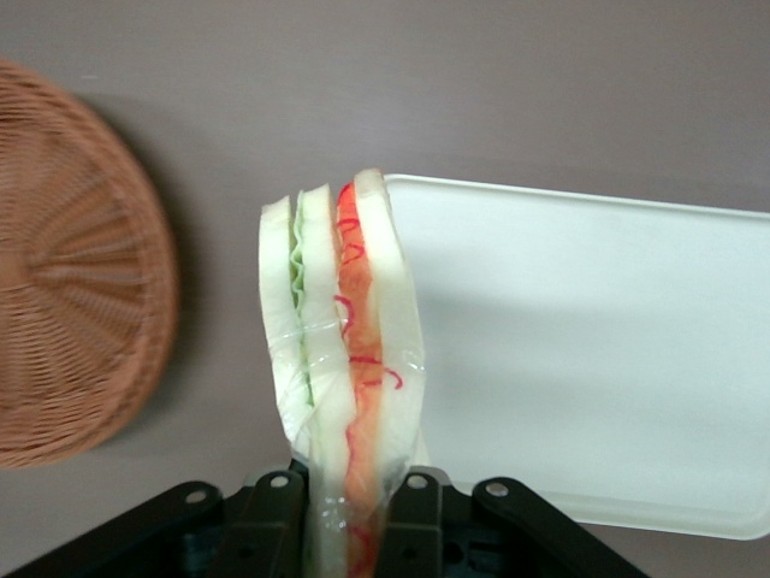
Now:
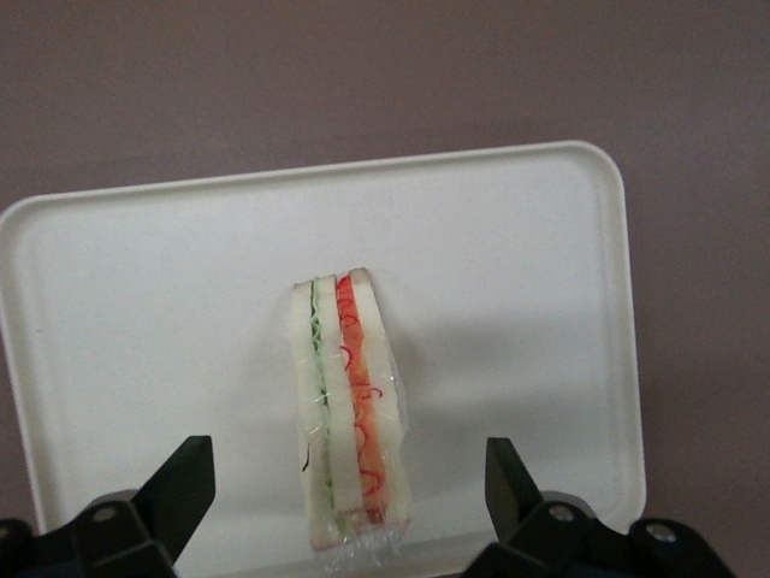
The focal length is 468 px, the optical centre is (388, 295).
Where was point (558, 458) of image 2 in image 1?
[723, 464]
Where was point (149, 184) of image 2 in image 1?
[479, 181]
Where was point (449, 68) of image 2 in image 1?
[741, 135]
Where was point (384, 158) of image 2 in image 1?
[662, 199]
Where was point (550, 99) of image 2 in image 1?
out of view
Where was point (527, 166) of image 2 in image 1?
out of view
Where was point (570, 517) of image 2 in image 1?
on the gripper
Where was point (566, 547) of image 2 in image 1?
on the gripper
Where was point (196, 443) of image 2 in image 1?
on the gripper
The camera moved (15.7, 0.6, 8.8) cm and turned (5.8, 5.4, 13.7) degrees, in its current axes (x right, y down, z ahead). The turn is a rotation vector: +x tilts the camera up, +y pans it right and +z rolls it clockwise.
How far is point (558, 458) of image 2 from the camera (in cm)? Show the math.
Match in image 1: (723, 464)
Lens distortion: small
Corrected for the turn = (723, 464) rotated by (-5.8, -5.4, -13.7) degrees = (704, 428)
Parallax in x = 704 - 558 = 146 px
Pixels from centre = 704 - 388 = 316 px
Depth = (focal length * move right - pixels from centre * move ahead) / parallax = (468 * 15.7 - 316 * 8.8) / 146 = (7347.6 - 2780.8) / 146 = 4566.8 / 146 = 31.3 cm
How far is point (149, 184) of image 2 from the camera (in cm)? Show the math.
Match in image 1: (479, 181)
Lens distortion: small
Corrected for the turn = (479, 181) rotated by (-5.8, -5.4, -13.7) degrees = (410, 218)
Parallax in x = 410 - 149 = 261 px
Pixels from centre = 410 - 388 = 22 px
Depth = (focal length * move right - pixels from centre * move ahead) / parallax = (468 * 15.7 - 22 * 8.8) / 261 = (7347.6 - 193.6) / 261 = 7154 / 261 = 27.4 cm
